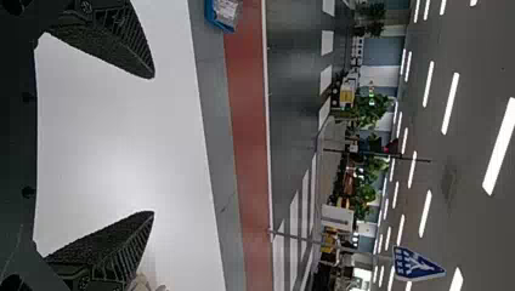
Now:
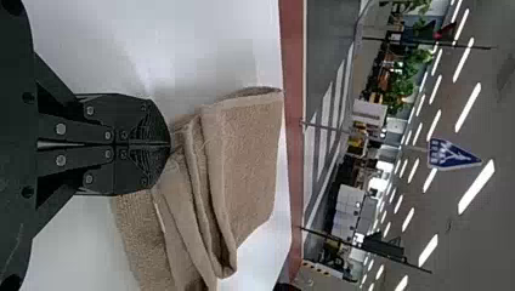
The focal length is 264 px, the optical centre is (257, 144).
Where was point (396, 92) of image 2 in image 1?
[361, 196]
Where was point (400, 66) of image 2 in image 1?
[361, 172]
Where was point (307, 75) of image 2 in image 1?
[273, 184]
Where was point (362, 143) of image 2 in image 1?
[334, 250]
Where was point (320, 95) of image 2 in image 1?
[286, 202]
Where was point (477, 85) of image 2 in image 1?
[428, 192]
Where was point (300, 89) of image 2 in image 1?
[266, 197]
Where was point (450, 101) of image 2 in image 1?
[409, 206]
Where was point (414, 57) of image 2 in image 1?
[372, 165]
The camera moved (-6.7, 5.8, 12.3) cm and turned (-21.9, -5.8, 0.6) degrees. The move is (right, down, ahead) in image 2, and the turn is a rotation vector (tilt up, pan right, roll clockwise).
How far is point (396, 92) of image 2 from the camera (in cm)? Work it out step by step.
Same point in image 1: (361, 196)
Lens distortion: small
Without the rotation = (361, 196) rotated by (21.9, 5.8, -0.6) degrees = (393, 92)
Disparity in x = 393 - 396 = -3 px, too small to triangulate
Depth by eye ~ 987.2 cm
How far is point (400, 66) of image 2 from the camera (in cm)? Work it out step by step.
Same point in image 1: (361, 172)
Lens distortion: small
Without the rotation = (361, 172) rotated by (21.9, 5.8, -0.6) degrees = (398, 66)
Disparity in x = 398 - 400 = -2 px, too small to triangulate
Depth by eye ~ 1128.7 cm
